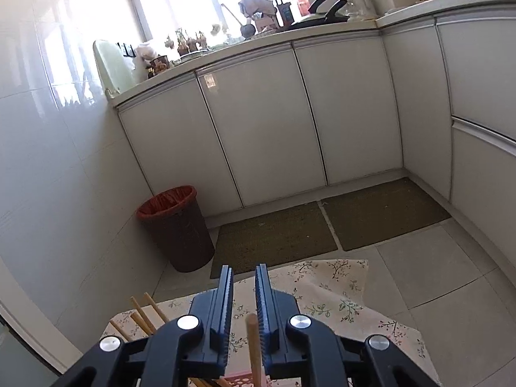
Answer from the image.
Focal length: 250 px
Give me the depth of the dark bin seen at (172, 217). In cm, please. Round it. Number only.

90

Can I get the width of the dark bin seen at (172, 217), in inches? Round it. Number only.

9

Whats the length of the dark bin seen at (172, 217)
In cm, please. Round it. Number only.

37

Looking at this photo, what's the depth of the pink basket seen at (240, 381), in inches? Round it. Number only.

9

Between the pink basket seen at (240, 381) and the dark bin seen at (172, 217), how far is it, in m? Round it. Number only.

0.73

